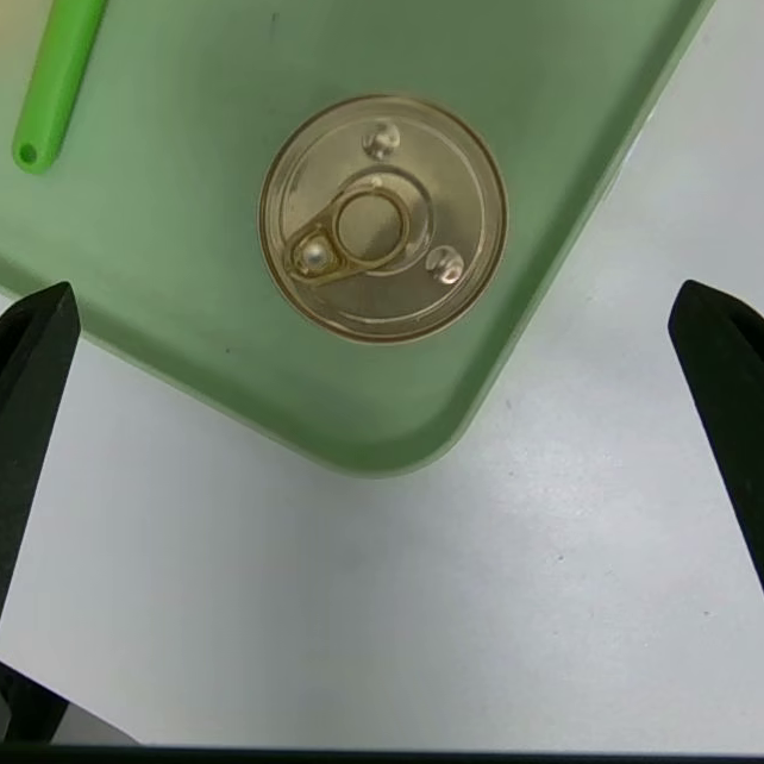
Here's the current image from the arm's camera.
(1) For a robot that picked up the green tray near (513,12), which way would it carry it to reach the short round tin near (386,188), left or right in the frame?
A) right
B) left
Solution: B) left
(2) Is the 130 millimeters opening of the gripper too small for the short round tin near (386,188)?
A) No
B) Yes
Solution: A) No
(3) In the frame, which way do you look from the green tray near (513,12) to find the short round tin near (386,188): down or up?
A) down
B) up
Solution: A) down
